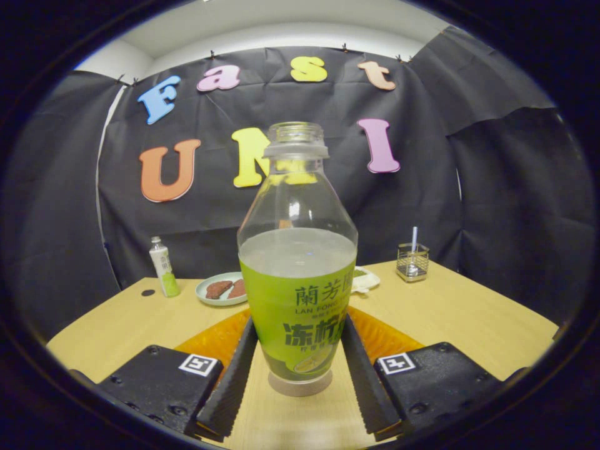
measured distance the orange coaster seen at (383,337) to the bottle seen at (297,262): 7.4 centimeters
true distance the spot at (250,223) to the spot at (300,106): 84.1 centimeters
the orange coaster seen at (383,337) distance from viewpoint: 8.9 centimeters
which farther the spot at (300,106) or the bottle seen at (297,262): the spot at (300,106)
